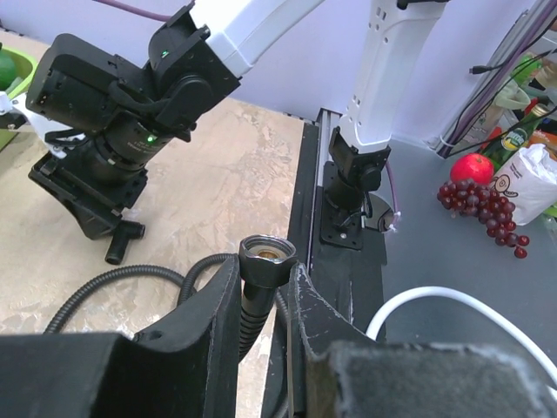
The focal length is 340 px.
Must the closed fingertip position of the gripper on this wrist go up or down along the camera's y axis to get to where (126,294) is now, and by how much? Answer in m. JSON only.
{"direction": "down", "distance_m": 0.076}

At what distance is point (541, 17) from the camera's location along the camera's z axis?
57.7 centimetres

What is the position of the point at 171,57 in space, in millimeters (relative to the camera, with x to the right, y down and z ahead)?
(-92, -127, 278)

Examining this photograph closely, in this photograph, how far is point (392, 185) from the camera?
2.175ft

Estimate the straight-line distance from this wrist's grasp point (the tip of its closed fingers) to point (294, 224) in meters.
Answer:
0.404

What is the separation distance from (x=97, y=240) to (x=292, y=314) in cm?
43.1

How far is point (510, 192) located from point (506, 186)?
0.045 ft

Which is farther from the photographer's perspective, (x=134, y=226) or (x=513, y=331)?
(x=513, y=331)

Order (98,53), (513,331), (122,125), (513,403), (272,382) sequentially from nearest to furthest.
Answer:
(513,403) → (98,53) → (122,125) → (272,382) → (513,331)

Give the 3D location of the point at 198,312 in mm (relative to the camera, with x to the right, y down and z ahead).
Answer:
(-22, 26, 88)

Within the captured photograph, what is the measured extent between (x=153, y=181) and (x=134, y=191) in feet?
0.456

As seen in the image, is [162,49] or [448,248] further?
[448,248]

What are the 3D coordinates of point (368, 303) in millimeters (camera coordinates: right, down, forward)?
(119, 129, 479)

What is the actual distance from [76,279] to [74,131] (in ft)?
0.575

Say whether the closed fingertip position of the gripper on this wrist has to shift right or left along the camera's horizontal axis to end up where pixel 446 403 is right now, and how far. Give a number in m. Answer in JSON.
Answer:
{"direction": "right", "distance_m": 0.023}

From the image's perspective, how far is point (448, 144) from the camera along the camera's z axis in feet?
2.560

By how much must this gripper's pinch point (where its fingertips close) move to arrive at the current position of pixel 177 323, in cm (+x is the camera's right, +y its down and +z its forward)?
(-1.7, 0.2, -6.8)

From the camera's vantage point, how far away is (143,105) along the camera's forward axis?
0.957 feet

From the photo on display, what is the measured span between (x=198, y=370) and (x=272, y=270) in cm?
6.5

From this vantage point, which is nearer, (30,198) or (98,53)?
(98,53)

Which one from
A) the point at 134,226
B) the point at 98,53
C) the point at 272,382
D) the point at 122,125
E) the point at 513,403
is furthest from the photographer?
the point at 134,226

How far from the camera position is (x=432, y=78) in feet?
2.310

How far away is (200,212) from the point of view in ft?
1.696

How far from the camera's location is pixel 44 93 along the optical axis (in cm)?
25.7

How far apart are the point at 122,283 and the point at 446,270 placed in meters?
0.488

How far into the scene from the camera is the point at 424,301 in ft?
1.642

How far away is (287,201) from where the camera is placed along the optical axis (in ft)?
1.907
